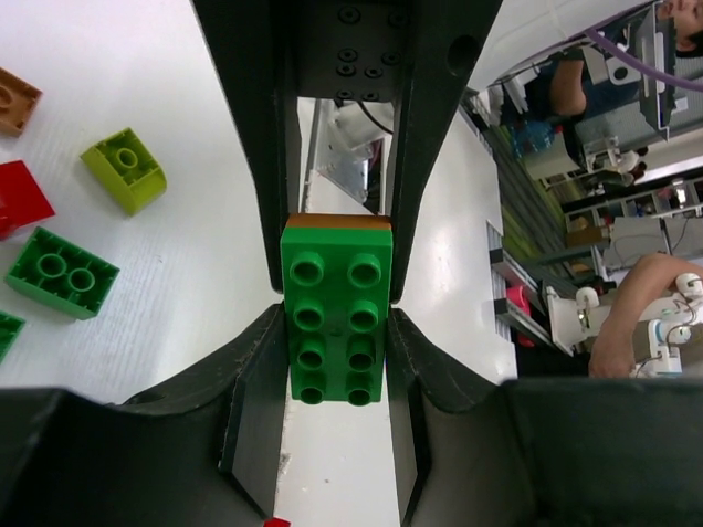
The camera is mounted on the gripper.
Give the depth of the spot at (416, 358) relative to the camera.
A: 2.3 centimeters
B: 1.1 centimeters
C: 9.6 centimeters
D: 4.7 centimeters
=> C: 9.6 centimeters
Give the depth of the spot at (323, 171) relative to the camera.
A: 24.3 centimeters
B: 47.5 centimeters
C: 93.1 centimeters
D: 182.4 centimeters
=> B: 47.5 centimeters
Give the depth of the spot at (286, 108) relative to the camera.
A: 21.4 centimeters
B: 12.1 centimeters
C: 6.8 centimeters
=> B: 12.1 centimeters
